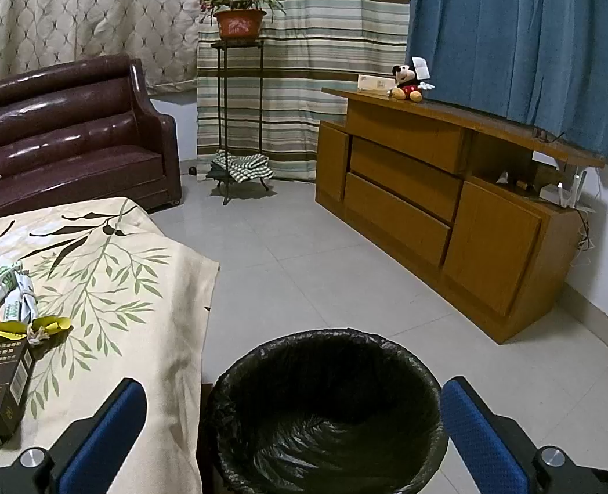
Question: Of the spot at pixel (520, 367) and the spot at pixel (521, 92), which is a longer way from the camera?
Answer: I'd go with the spot at pixel (521, 92).

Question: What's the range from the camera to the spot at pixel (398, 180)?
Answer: The depth is 1.43 m.

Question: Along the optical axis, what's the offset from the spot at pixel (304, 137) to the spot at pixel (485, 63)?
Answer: Around -0.88 m, I think.

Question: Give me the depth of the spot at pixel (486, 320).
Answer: 1.14 m.

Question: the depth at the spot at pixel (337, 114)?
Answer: 2.17 m or so.

